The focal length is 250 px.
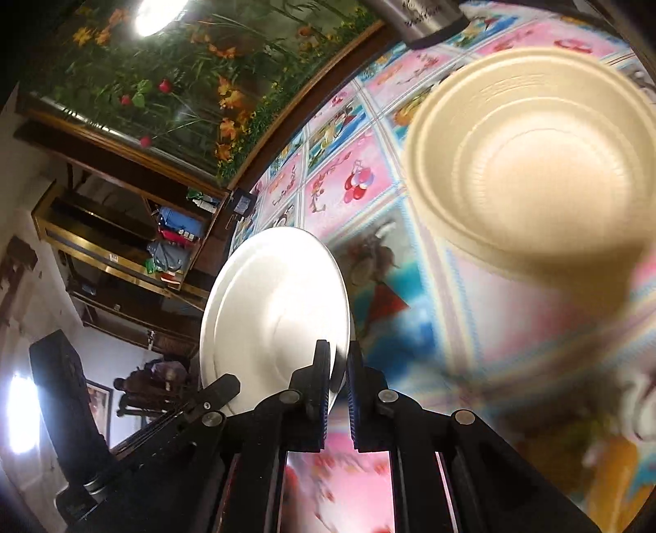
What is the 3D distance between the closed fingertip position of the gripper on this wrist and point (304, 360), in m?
0.050

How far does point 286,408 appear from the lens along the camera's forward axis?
0.241 ft

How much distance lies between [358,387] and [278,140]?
1.278 m

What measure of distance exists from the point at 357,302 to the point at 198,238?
69.63 inches

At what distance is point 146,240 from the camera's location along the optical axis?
5.889 ft

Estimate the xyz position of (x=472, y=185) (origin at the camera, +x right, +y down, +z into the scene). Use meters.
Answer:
(0.081, -0.057, 0.124)

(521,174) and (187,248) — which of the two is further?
(187,248)

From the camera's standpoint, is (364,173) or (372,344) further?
(364,173)

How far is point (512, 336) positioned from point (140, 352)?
5.504 m

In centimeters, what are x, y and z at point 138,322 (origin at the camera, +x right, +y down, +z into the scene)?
(-291.8, 59.4, 289.7)

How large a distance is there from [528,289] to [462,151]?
8.8cm

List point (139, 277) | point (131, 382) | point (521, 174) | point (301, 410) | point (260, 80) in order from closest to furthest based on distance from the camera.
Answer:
point (301, 410) → point (521, 174) → point (260, 80) → point (139, 277) → point (131, 382)

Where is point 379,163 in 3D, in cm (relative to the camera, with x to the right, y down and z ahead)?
(4.2, -11.2, 21.7)

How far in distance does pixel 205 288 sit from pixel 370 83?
7.089ft

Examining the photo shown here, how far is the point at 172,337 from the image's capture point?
10.722 feet

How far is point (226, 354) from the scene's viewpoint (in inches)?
7.64

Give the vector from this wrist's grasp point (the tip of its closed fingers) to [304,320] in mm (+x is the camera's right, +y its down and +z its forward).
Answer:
(-23, -9, 49)

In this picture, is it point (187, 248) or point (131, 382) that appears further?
point (131, 382)

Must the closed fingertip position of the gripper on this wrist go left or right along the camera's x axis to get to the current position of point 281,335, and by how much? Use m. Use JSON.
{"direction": "left", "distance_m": 0.044}

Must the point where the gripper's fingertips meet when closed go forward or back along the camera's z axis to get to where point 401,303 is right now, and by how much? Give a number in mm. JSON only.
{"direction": "forward", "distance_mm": 20}

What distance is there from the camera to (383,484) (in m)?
0.107

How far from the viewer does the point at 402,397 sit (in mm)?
77

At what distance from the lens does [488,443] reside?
5.2 centimetres

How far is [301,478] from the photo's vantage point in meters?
0.152

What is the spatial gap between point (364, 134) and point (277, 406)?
292 mm

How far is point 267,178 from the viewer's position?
0.536 meters

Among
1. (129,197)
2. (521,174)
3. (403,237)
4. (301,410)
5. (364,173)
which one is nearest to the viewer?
(301,410)
